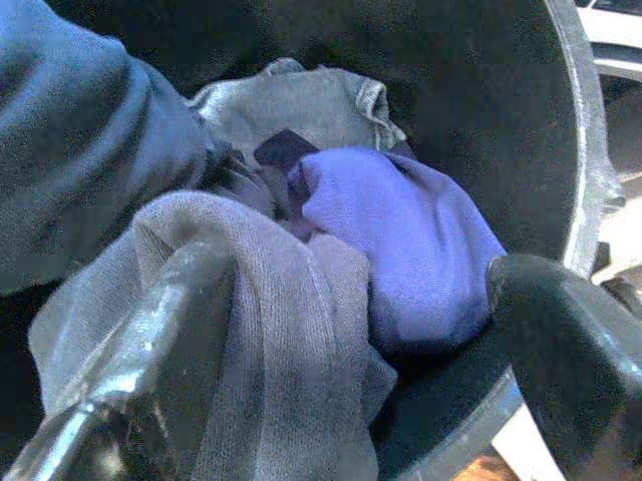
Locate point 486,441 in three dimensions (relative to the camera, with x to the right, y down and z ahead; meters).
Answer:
(0.050, 0.063, 0.127)

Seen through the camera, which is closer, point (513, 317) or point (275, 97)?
point (513, 317)

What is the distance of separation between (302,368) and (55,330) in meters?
0.08

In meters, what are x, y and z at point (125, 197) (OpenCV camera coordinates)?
(-0.075, -0.016, 0.154)

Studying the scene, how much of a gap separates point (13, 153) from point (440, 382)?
0.526 ft

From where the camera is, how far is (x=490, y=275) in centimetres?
10.0

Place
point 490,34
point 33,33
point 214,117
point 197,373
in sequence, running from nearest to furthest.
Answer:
point 197,373
point 33,33
point 490,34
point 214,117

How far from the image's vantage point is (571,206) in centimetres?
15.0

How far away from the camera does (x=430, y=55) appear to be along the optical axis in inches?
9.23

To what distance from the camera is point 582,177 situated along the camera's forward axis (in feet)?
0.48

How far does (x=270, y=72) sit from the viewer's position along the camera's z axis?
30.9 cm

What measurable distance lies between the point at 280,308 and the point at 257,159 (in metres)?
0.22

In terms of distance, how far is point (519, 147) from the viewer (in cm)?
18.9

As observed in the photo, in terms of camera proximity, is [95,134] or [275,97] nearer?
[95,134]

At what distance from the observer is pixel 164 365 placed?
0.06m

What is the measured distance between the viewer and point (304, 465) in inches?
3.84

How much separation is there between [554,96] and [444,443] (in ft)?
0.45

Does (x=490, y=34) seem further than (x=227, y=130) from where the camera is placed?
No

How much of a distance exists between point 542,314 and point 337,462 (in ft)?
0.21

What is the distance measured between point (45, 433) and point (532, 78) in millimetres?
197

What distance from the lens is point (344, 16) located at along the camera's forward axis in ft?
0.88

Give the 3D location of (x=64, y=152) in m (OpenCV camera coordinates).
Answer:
(-0.082, -0.027, 0.129)

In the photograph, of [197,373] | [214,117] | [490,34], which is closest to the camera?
[197,373]
